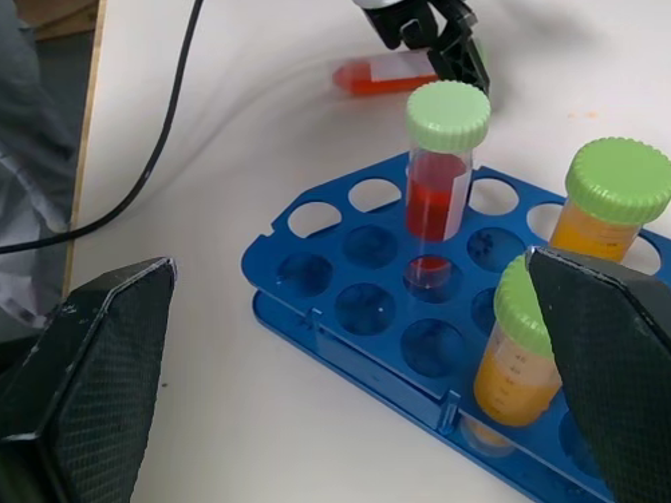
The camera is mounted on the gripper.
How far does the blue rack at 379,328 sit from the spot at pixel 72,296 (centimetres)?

That's roughly 17.9 cm.

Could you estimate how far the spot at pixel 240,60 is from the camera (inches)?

Its depth is about 17.4 in.

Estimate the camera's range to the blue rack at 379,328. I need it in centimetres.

Somewhere near 24.1 cm.

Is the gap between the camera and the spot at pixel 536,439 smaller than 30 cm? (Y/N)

Y

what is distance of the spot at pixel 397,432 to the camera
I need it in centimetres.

Depth: 25.4 cm.

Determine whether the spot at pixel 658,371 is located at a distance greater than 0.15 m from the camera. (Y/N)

N

